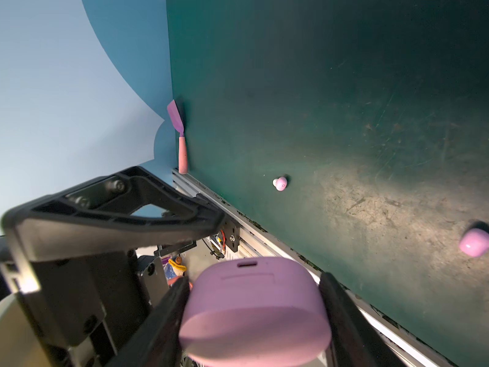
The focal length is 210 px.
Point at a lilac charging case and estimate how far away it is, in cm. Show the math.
Position in the image: (255, 320)
Edge pixels: (184, 312), (325, 312)
Apparent size = 325 - 184 = 141 px
Actual size: about 5.0 cm
Distance = focal length * actual size / apparent size = 210 * 5.0 / 141 = 7.4 cm
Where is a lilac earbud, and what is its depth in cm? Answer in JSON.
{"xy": [280, 182], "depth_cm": 31.6}
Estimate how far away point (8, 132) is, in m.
0.492
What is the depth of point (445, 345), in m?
0.195
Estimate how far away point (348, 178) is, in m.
0.243
